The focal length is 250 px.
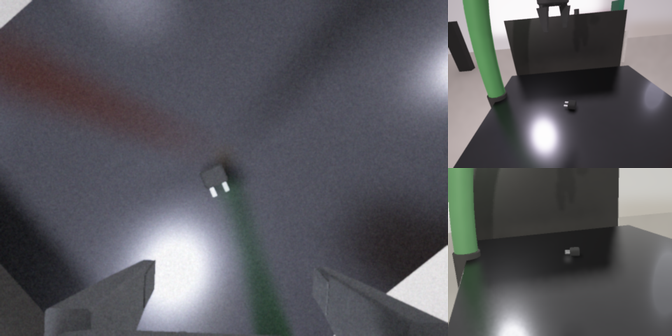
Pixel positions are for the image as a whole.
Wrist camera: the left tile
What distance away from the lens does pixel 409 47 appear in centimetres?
40.9

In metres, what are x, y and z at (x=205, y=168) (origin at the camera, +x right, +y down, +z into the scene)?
(-0.030, 0.001, 0.419)

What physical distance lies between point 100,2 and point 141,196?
12.70 inches

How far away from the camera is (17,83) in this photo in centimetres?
41.3

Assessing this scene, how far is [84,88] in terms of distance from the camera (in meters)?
0.413

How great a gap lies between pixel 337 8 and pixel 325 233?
1.216 ft

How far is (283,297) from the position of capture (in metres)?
0.429

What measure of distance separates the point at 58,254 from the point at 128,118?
10.27 inches

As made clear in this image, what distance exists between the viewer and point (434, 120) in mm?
415

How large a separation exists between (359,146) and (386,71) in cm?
13.0

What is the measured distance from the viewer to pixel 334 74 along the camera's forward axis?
41.2 centimetres

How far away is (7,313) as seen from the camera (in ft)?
1.687

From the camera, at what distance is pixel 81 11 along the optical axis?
0.408 meters

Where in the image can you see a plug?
(214, 178)

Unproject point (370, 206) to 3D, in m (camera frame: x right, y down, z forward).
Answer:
(0.246, 0.064, 0.422)
